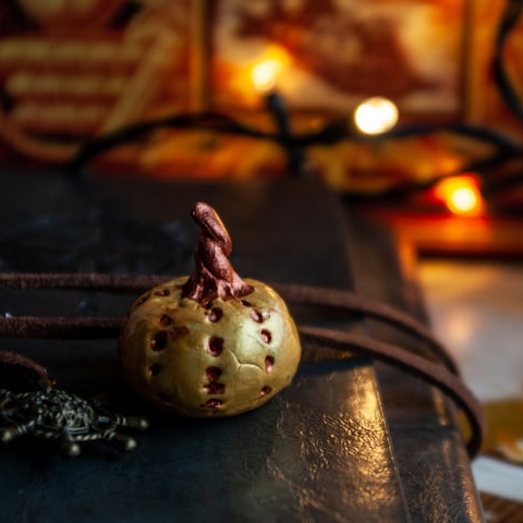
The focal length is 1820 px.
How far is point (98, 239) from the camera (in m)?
0.375
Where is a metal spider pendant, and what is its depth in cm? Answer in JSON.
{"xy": [55, 417], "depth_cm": 27.9}
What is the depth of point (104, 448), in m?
0.283
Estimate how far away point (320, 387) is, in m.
0.310
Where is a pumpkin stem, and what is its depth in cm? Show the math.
Position in the image: (213, 262)
Edges: (205, 203), (218, 298)
Size in the image = sqrt((218 - 205)**2 + (298 - 203)**2) = 96 px
True size ~ 1.5 cm
Depth = focal length * true size / size in the image = 1820 * 1.5 / 96 = 28.4 cm
